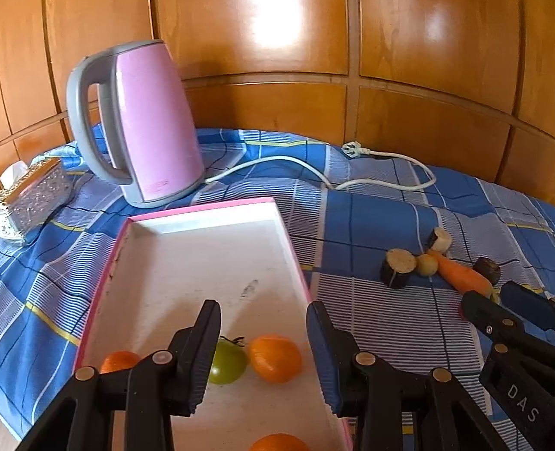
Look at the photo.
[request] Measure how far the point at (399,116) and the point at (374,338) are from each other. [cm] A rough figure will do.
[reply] Approx. 42 cm
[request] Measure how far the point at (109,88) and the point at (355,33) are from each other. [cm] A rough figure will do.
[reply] Approx. 41 cm
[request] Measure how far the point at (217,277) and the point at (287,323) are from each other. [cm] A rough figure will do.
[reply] Approx. 9 cm
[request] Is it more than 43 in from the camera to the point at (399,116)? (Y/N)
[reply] N
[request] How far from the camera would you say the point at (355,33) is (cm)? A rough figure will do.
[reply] Approx. 37 cm
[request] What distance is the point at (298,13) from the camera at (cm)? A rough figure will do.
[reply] Approx. 36 cm
